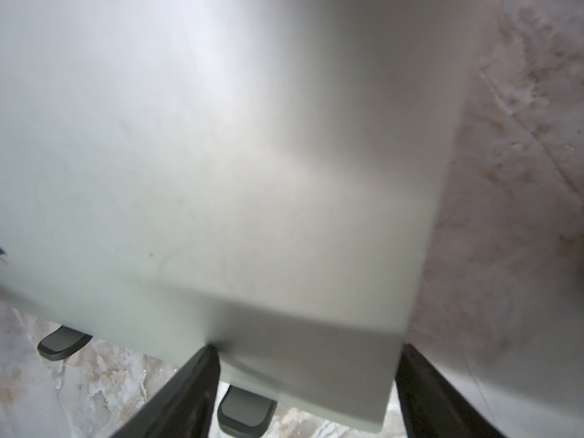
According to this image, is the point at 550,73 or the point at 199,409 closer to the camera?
the point at 199,409

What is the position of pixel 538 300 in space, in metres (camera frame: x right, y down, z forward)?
(0.108, 0.034, 0.101)

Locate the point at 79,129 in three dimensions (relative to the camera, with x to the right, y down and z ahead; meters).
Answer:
(-0.042, -0.017, 0.052)

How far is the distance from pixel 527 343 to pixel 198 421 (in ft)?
0.445

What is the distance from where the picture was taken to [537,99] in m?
0.103

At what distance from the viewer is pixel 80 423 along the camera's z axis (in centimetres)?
20.7

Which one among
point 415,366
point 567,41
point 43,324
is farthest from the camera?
point 43,324

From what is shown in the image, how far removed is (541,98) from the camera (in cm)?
10.2

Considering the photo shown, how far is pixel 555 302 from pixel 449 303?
0.041m

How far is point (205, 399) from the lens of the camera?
0.085 metres

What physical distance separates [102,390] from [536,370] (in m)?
0.279

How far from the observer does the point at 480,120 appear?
0.363 feet

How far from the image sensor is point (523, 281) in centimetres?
10.3

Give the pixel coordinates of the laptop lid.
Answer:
(228,170)

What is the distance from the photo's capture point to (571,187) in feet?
0.319

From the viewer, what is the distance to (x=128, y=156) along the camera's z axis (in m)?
0.051

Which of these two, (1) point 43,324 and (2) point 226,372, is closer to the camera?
(2) point 226,372

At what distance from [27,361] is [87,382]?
0.077 meters
